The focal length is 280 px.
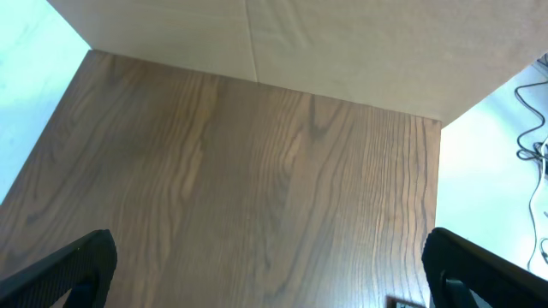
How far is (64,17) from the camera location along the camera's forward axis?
565mm

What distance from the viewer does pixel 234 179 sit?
1.761 feet

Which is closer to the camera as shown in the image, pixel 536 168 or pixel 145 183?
pixel 145 183

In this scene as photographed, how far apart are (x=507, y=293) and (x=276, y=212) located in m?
0.457

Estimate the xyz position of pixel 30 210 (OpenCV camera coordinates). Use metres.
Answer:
(-0.464, 0.110, 0.529)

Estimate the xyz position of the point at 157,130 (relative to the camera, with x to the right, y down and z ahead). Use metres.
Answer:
(-0.236, -0.047, 0.576)

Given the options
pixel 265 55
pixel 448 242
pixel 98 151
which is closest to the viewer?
pixel 448 242

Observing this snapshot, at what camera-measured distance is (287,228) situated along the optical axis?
504mm

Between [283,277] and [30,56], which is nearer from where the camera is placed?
[283,277]

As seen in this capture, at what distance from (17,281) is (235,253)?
0.455 meters

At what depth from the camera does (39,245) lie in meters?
0.507

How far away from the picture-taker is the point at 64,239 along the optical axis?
0.509m

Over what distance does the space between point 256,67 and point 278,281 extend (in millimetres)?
401

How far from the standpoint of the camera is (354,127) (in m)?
0.563

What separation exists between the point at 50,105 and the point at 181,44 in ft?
1.054

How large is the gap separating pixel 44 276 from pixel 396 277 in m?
0.518

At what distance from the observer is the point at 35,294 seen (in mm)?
65

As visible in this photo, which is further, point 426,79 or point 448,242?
point 426,79

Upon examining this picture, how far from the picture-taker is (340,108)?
1.897ft

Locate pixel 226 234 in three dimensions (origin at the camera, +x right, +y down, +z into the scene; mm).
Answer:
(-82, 149, 503)

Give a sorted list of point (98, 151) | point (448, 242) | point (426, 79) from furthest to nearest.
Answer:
1. point (98, 151)
2. point (426, 79)
3. point (448, 242)

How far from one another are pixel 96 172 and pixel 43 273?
0.566m

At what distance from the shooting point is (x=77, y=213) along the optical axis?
1.721 ft
